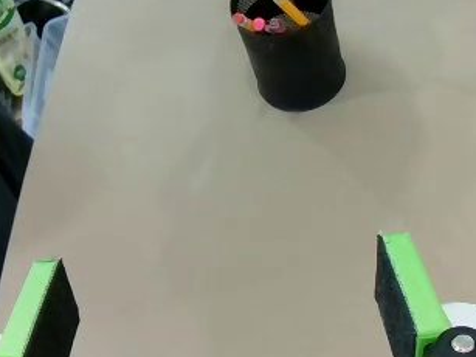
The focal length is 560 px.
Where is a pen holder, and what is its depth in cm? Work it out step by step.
Location: (300, 70)
Edge pixels: (248, 54), (334, 22)
Size in pixels = sqrt((334 - 248)^2 + (54 - 22)^2) = 92 px
Actual size ≈ 7.3 cm
Depth = focal length * actual size / size in pixels = 560 * 7.3 / 92 = 44.4 cm
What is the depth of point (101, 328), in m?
0.422
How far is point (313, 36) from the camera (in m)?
0.419
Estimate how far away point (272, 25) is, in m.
0.427
